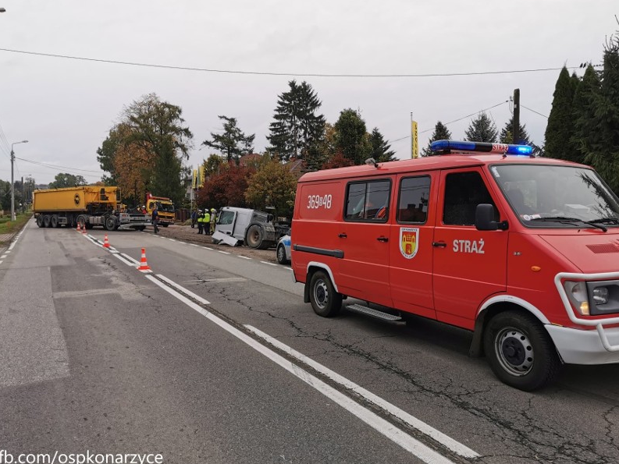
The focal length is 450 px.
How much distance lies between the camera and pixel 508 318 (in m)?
4.11

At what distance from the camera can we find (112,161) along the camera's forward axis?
7827cm

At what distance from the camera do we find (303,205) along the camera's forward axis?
7530 millimetres

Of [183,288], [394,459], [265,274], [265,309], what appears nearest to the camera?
[394,459]

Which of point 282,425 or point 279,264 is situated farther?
point 279,264

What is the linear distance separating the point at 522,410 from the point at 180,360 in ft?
11.3

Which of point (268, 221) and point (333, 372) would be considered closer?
point (333, 372)

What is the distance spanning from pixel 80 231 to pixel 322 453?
107 ft

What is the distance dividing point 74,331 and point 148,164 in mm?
50897

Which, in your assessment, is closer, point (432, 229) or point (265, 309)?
point (432, 229)

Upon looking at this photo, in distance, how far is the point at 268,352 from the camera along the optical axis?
17.2 ft

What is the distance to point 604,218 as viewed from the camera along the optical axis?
4360 millimetres

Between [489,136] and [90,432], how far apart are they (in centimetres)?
4453

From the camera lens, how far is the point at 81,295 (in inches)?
343

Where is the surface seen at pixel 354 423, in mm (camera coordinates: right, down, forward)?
(355, 1505, 3508)

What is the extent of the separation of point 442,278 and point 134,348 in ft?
12.2

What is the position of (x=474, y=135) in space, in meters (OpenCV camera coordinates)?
(16.12, -9.48, 43.86)

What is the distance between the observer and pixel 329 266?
673 cm

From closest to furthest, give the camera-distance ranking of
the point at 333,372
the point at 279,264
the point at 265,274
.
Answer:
the point at 333,372, the point at 265,274, the point at 279,264

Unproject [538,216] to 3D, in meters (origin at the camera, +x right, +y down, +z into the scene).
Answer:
(2.12, -0.14, 4.16)

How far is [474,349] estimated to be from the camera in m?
4.45

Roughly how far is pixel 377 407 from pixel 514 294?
5.18 feet

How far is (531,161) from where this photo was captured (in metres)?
4.63
